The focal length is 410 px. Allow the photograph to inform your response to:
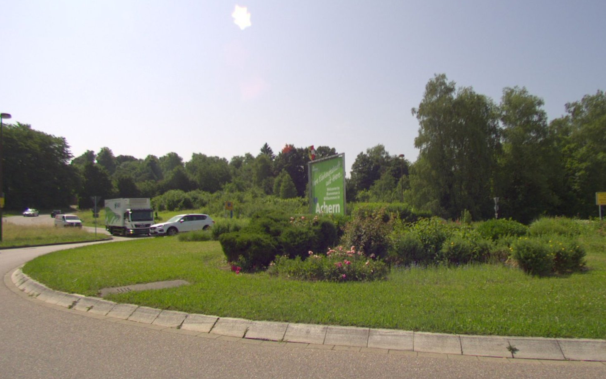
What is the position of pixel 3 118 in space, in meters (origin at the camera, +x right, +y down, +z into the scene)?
(-18.93, -4.35, 27.10)

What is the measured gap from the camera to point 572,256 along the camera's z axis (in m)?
8.31

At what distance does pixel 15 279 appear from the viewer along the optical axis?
978 centimetres

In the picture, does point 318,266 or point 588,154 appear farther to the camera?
point 588,154

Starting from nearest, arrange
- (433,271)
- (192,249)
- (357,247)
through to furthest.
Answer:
1. (433,271)
2. (357,247)
3. (192,249)

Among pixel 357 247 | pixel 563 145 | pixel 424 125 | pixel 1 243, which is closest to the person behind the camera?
pixel 357 247

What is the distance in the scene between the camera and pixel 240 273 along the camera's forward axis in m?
9.14

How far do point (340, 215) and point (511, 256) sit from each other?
17.9 ft

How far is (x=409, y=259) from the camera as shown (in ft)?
30.0

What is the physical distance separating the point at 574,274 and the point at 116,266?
1040cm

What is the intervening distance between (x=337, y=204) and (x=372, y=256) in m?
7.02

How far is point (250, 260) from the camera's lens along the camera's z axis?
9370 mm

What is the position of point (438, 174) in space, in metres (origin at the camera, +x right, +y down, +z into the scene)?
(16.30, -1.75, 49.11)

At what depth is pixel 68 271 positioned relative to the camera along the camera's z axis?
32.1 feet

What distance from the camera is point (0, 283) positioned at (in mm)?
9596

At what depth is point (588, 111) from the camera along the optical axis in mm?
65680

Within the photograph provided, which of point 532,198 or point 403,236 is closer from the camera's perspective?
point 403,236

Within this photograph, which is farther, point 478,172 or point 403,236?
point 478,172

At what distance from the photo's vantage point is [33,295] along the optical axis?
25.8ft

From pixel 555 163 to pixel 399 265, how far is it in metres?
51.5

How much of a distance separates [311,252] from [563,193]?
197 feet

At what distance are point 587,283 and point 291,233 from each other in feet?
19.3

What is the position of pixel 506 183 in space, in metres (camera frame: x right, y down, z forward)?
(25.64, -0.75, 51.22)
